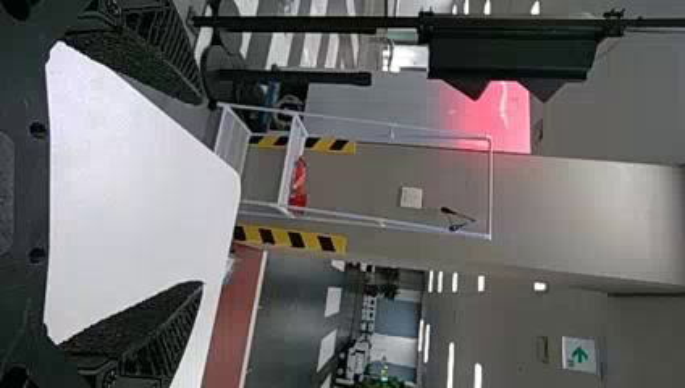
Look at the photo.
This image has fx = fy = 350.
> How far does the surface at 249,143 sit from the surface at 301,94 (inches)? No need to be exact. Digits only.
20
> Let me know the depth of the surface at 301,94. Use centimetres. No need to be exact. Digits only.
248
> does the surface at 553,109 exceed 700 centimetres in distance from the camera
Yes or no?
no
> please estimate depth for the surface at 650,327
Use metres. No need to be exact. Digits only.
2.14
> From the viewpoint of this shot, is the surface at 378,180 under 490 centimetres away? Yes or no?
yes
